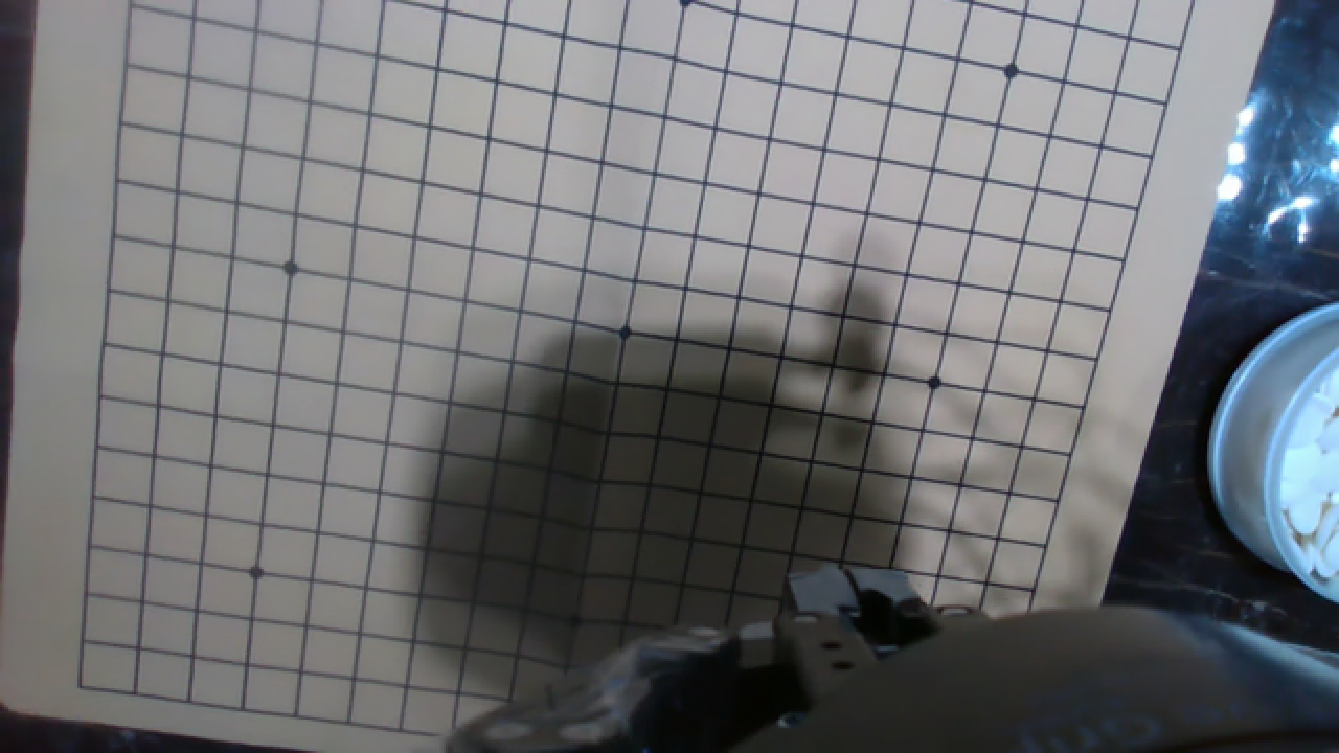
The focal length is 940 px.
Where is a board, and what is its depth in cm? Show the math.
Position in the image: (524, 249)
Endpoints: (15, 376), (1162, 376)
Span in the image = 1162 - 15 = 1147 px
Physical span ≈ 49.5 cm
Distance = focal length × physical span / span in the image = 940 × 49.5 / 1147 = 40.6 cm
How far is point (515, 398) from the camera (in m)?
0.41
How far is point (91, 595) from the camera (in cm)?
41.8
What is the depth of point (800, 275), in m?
0.41
